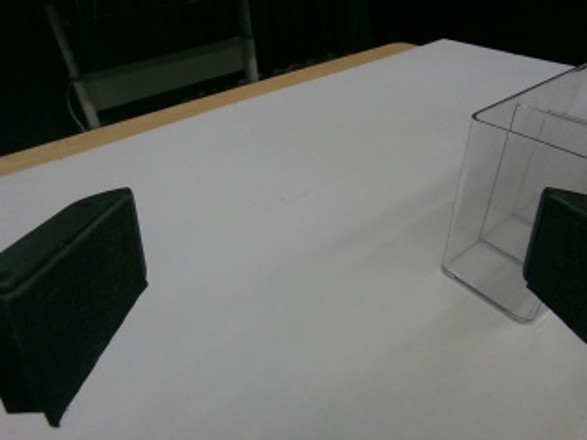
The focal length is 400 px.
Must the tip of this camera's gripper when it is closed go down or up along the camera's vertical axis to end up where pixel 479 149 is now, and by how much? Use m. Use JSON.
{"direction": "up", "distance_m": 0.041}

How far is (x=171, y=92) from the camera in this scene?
6.312ft

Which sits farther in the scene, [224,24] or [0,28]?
[224,24]

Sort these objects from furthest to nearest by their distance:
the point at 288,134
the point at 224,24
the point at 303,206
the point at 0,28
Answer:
the point at 224,24 > the point at 0,28 > the point at 288,134 > the point at 303,206

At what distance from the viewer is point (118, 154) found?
0.408 meters

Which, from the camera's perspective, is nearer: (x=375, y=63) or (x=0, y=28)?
(x=375, y=63)

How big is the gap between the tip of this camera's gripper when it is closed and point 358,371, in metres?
0.113

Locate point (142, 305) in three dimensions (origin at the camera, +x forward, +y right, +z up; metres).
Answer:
(0.246, -0.093, -0.052)

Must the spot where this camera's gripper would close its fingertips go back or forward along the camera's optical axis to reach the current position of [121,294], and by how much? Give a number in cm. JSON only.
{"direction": "back", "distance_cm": 3.1}

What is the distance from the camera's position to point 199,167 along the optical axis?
1.240ft

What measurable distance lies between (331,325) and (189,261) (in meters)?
0.110

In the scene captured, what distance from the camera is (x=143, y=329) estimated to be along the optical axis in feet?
0.757

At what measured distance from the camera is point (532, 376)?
0.617ft

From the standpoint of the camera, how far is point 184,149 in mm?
409

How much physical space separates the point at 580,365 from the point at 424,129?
0.914 feet

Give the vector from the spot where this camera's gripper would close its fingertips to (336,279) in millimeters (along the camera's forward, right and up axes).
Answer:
(138, 14, -31)

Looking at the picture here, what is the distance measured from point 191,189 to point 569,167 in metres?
0.276

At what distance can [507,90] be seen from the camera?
19.15 inches

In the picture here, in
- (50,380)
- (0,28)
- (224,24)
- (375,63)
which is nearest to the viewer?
(50,380)

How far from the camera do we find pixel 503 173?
185 millimetres

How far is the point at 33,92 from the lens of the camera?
1.706 metres

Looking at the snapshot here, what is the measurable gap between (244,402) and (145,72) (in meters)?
1.767

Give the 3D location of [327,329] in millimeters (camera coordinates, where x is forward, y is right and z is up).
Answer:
(221, 19, -61)

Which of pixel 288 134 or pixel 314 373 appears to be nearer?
pixel 314 373

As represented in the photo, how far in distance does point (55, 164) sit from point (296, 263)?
0.952 ft

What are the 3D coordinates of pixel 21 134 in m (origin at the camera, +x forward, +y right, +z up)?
(1.770, -1.204, 0.378)

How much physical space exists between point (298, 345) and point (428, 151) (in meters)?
0.244
